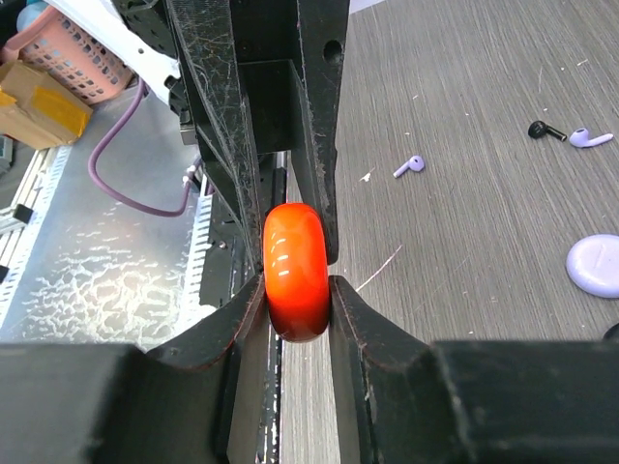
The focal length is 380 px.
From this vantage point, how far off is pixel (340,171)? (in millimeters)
443 millimeters
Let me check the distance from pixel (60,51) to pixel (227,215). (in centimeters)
47.9 centimeters
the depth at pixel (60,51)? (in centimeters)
65.7 centimeters
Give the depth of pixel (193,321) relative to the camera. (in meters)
0.423 meters
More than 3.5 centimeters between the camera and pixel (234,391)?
Yes
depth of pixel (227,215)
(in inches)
18.8 inches
